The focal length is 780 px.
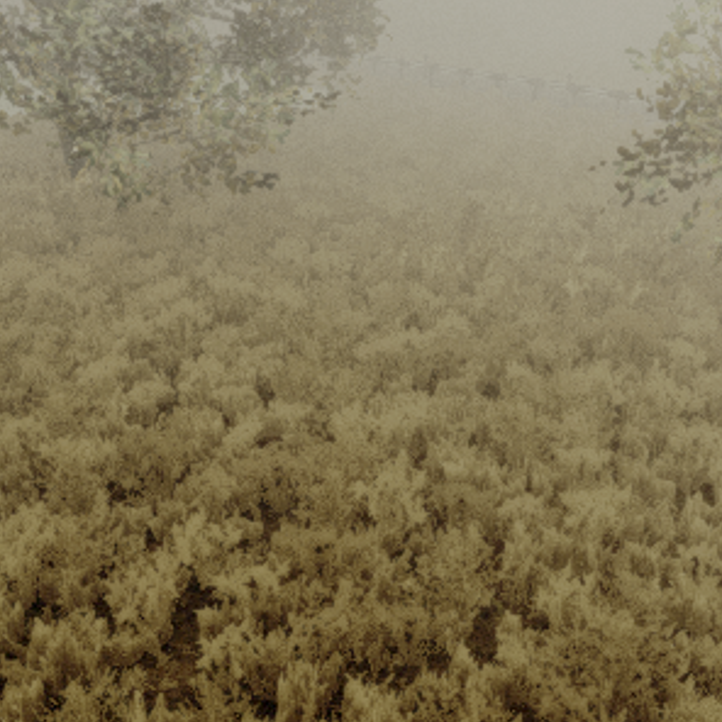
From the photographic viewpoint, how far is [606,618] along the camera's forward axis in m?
4.91

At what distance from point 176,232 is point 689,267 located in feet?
25.5

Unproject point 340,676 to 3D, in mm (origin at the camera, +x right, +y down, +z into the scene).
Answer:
(-83, 1974, 5168)

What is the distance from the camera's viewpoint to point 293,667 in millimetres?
4864

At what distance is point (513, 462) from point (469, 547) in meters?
1.95

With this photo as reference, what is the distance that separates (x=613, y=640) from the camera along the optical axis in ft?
14.9

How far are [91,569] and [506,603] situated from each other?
2.89 m

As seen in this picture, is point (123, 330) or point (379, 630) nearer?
point (379, 630)

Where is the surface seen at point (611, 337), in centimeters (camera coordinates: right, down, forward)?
(304, -29, 904)

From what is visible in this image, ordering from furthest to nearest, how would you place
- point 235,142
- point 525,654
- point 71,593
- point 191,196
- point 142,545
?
point 191,196
point 235,142
point 142,545
point 71,593
point 525,654

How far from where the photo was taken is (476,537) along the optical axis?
17.0 feet

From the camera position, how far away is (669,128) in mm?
9071

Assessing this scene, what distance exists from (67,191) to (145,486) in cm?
881

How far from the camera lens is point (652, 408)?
7542 millimetres

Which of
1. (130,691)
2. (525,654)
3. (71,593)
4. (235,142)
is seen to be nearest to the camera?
(525,654)

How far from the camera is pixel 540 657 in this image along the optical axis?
15.9ft

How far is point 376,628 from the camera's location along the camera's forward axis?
200 inches

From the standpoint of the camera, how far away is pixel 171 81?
12055mm

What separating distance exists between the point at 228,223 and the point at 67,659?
9.21 meters

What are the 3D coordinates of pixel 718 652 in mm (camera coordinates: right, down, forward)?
(2219, 1789, 4655)

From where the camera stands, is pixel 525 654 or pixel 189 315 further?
pixel 189 315

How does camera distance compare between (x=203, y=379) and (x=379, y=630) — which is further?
(x=203, y=379)
